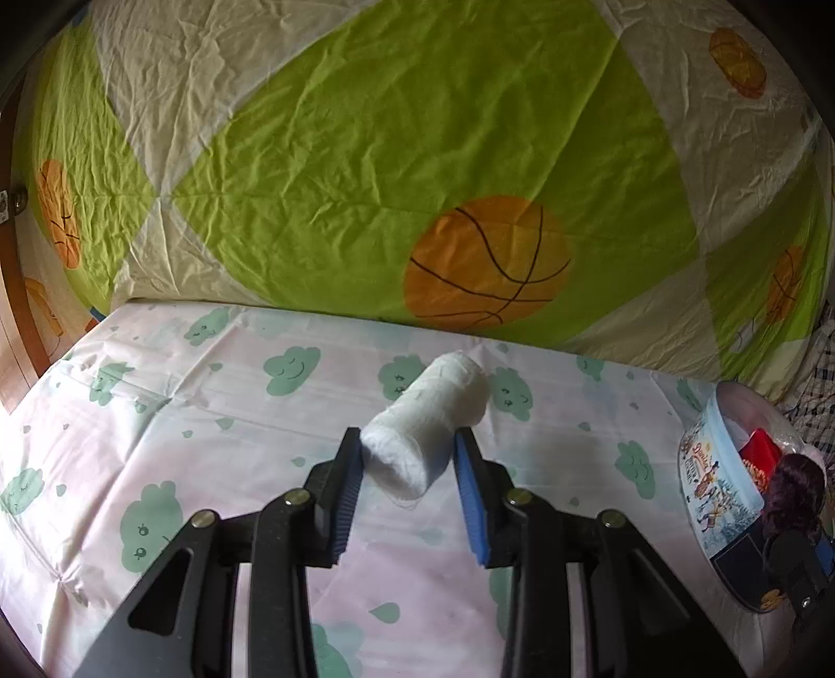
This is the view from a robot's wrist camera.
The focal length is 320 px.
<question>How wide does the white gauze roll at (407, 443) measure in centimetres? Format: JSON</question>
<answer>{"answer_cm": 2.9}</answer>
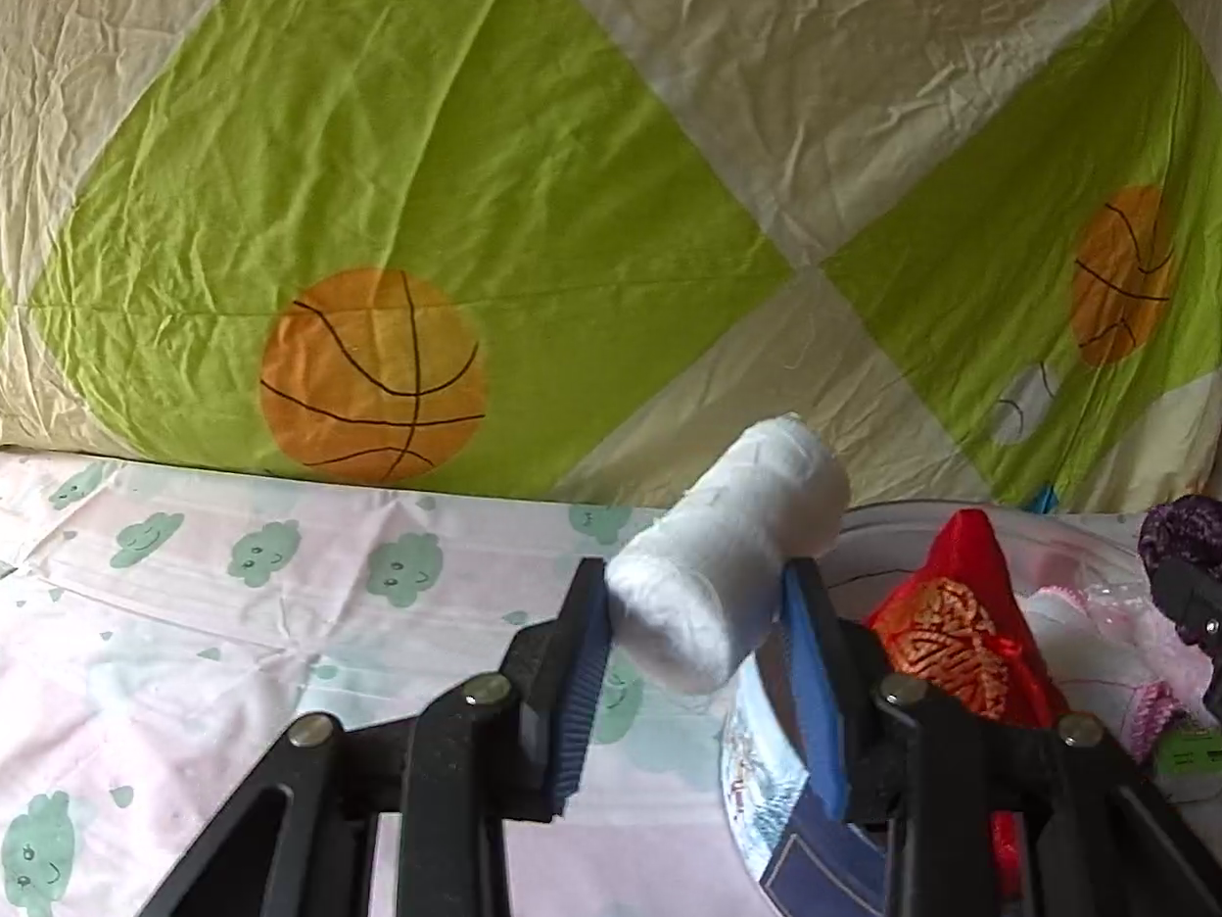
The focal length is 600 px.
<question>How wide does the white roll at (693, 588) measure in centimetres? Format: JSON</question>
<answer>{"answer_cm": 2.9}</answer>
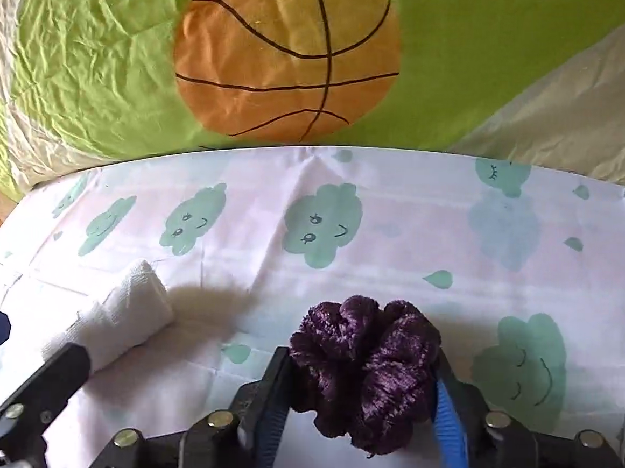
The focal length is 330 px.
<question>How wide does the purple scrunchie at (366, 362) measure in centimetres? Format: JSON</question>
<answer>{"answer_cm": 4.3}</answer>
